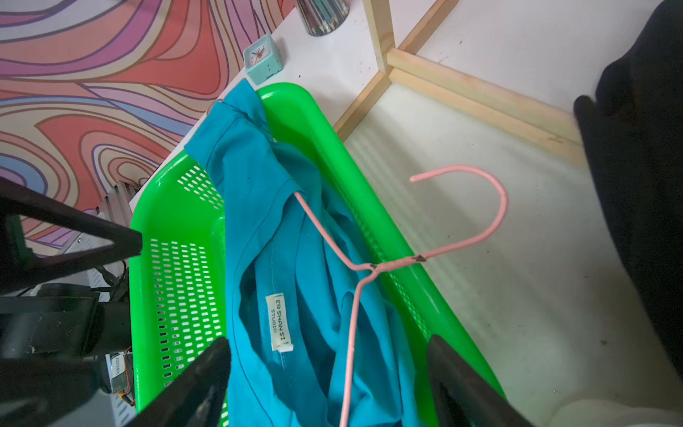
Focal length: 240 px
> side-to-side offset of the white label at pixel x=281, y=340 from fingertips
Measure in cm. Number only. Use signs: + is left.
4.4
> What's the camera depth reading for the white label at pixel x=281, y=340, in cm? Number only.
18.9
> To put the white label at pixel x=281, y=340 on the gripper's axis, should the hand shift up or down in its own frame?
down
